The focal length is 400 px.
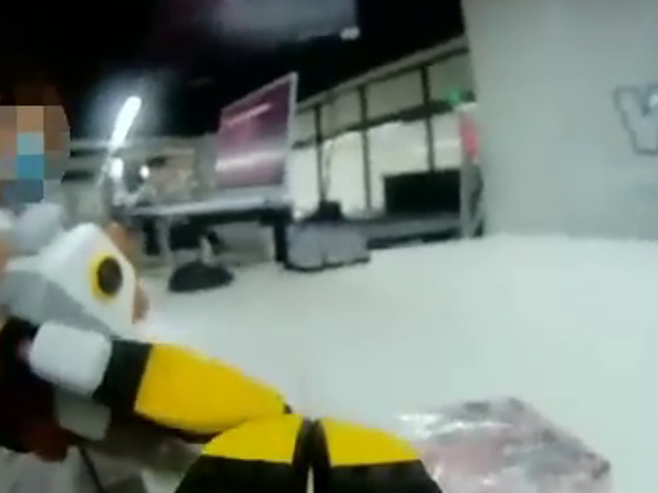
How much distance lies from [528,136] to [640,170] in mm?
872

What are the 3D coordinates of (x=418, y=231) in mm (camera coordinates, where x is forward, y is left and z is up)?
(2660, -606, 99)

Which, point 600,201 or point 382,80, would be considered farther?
point 382,80

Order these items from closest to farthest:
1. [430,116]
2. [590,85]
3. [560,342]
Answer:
1. [560,342]
2. [590,85]
3. [430,116]

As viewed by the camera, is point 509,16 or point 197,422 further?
point 509,16

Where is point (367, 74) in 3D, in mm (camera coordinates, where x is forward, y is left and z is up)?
(4442, -485, 2030)

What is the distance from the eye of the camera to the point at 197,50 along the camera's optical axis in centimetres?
81.7

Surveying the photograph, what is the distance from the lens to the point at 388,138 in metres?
4.448

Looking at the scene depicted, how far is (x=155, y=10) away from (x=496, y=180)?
100.70 inches

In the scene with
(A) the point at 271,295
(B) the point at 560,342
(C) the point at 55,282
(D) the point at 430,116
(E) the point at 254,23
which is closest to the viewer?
(C) the point at 55,282

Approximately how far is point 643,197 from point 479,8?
74.82 inches

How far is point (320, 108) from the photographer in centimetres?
520.9

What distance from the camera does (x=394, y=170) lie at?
4.429m

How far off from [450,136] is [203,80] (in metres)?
3.458

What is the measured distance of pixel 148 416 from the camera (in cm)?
11.5

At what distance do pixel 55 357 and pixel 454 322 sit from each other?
34.1cm

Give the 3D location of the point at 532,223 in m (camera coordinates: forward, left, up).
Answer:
(2.605, -1.452, 0.150)

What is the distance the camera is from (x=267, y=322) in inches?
15.63

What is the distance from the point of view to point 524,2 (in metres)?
2.383

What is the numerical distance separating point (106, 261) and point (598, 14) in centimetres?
315.9

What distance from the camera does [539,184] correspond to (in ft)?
8.353

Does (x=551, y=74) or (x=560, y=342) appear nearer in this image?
(x=560, y=342)

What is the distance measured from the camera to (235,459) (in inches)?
3.11
